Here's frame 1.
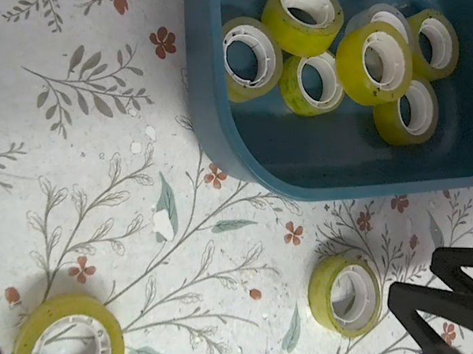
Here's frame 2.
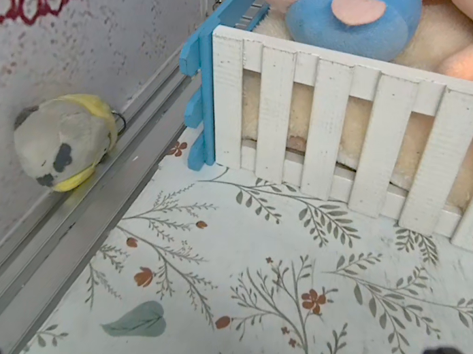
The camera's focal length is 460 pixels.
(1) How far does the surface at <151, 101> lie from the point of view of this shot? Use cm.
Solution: 40.9 cm
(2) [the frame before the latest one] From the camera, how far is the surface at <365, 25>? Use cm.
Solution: 28.9 cm
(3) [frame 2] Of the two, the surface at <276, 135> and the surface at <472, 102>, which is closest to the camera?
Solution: the surface at <472, 102>
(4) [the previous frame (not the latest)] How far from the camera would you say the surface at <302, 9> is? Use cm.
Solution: 29.8 cm
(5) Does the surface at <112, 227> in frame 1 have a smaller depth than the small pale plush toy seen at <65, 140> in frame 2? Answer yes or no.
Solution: yes
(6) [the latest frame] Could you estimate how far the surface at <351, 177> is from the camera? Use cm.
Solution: 28.9 cm
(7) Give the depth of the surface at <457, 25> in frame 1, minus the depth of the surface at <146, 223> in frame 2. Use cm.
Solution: 6.4 cm
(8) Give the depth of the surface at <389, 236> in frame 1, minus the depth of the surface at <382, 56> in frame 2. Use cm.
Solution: 4.8 cm
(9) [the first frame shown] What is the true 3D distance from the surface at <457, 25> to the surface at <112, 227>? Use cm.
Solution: 29.6 cm
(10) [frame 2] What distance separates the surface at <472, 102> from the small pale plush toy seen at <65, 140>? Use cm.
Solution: 25.1 cm
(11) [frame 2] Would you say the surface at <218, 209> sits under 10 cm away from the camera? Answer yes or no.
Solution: no
